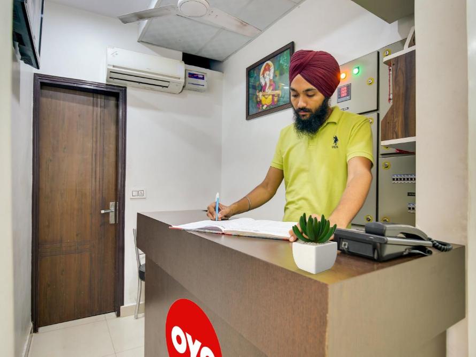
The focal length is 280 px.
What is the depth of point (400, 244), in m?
0.661
